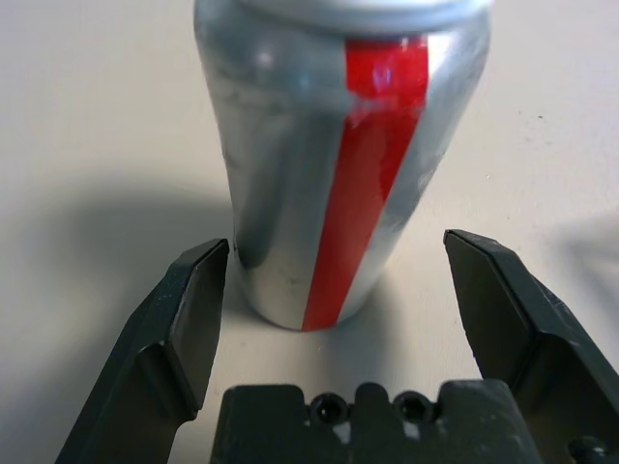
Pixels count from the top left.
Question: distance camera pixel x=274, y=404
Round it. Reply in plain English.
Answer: Approximately 0.06 metres.

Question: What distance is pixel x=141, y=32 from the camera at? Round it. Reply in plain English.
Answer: Around 0.21 metres.

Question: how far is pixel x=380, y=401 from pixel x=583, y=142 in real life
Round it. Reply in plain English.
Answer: Close to 0.20 metres.

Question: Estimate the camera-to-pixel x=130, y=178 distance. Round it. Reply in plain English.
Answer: Looks like 0.15 metres.

